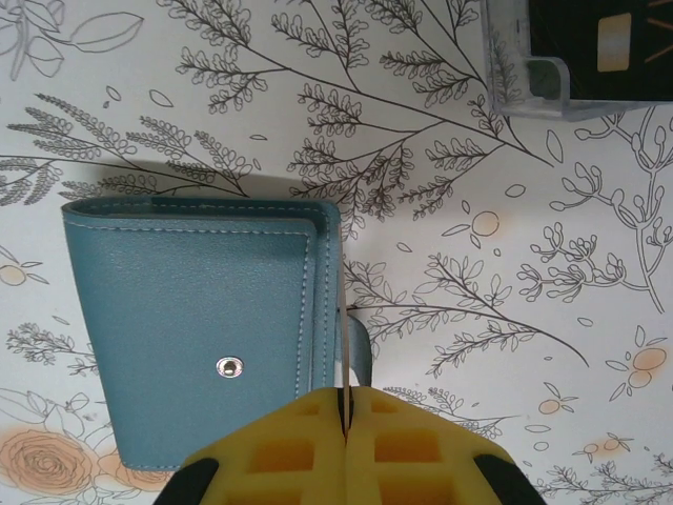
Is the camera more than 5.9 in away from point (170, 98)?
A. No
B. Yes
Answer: A
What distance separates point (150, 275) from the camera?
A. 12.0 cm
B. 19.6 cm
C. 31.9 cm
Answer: A
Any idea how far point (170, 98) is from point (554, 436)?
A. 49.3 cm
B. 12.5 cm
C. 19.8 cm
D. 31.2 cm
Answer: C
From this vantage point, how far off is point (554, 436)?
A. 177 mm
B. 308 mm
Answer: A
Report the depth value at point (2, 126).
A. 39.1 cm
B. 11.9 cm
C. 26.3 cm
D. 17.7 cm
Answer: B
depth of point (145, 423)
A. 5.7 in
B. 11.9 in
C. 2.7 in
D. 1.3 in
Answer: A
